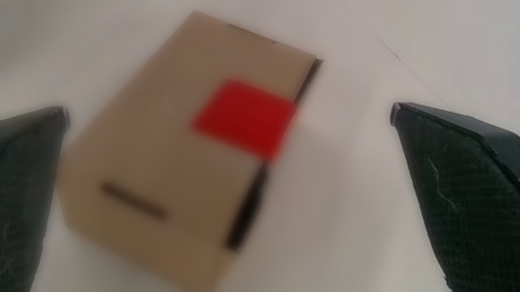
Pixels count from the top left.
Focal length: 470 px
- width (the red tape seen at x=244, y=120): 0.044 m
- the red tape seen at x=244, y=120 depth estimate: 0.247 m
